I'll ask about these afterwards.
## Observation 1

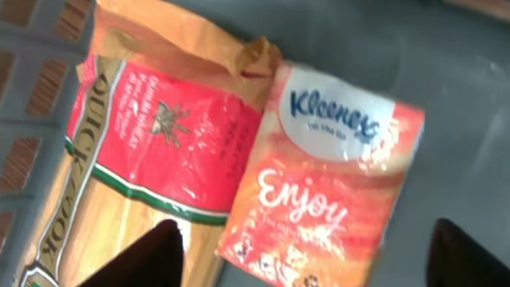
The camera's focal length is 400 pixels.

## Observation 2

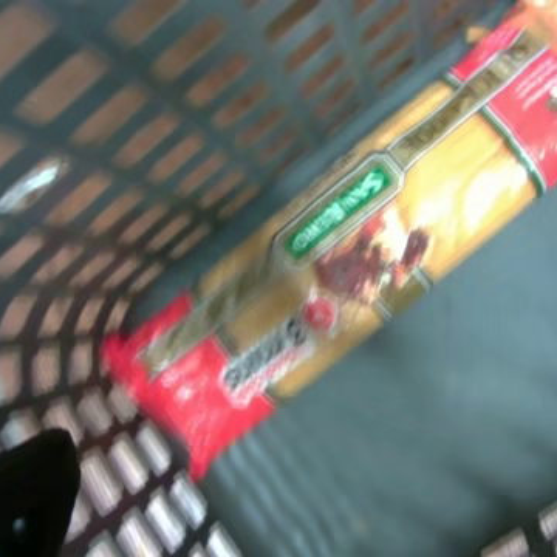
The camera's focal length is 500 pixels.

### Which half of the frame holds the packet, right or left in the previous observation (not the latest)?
Right.

